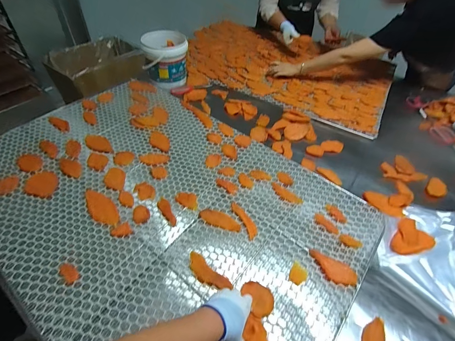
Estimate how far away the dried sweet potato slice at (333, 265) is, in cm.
62.8
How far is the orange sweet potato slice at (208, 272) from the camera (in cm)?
62.1
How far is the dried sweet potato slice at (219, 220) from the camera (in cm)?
71.2
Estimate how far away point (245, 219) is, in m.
0.711
